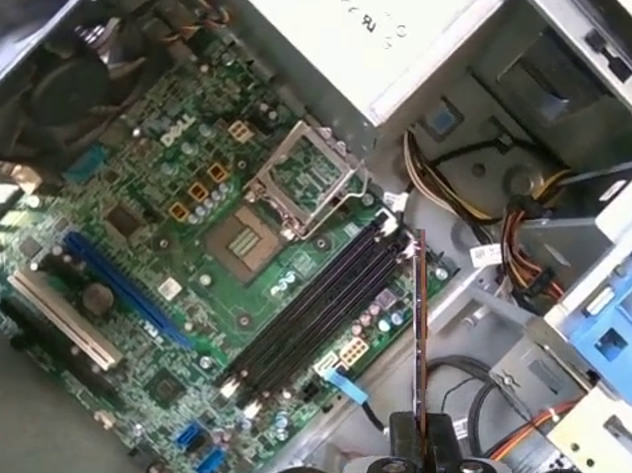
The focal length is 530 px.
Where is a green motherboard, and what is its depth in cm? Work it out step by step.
Position in the image: (214, 248)
Edge pixels: (80, 400), (339, 150)
Apparent size = √((339 - 80)² + (400 - 150)²) = 360 px
Actual size ≈ 24.7 cm
Depth = focal length · actual size / apparent size = 530 · 24.7 / 360 = 36.4 cm
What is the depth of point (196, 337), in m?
0.362
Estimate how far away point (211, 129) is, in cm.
34.6
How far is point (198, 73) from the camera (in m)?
0.350
